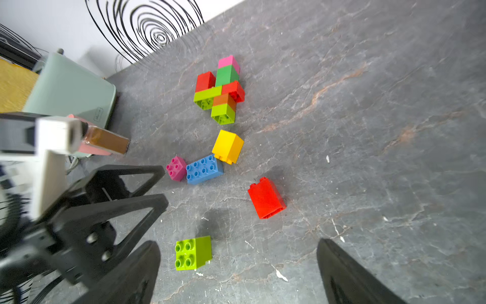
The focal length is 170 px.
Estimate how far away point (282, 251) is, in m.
0.219
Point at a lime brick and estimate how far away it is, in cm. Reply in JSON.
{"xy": [193, 250], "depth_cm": 21.2}
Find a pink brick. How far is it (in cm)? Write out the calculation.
Position in the image: (228, 60)
Edge pixels: (219, 60), (239, 66)
Apparent size = √((239 − 219)² + (66 − 60)²) = 21 px
Physical size ≈ 3.9 cm
Distance = focal length × physical size ÷ apparent size = 170 × 3.9 ÷ 21 = 31.6 cm
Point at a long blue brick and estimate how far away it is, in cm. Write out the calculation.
Position in the image: (205, 169)
Edge pixels: (187, 175), (221, 162)
Apparent size = √((221 − 187)² + (175 − 162)²) = 36 px
Physical size ≈ 6.6 cm
Distance = focal length × physical size ÷ apparent size = 170 × 6.6 ÷ 36 = 31.2 cm
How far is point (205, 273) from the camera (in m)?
0.255
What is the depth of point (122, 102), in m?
0.530
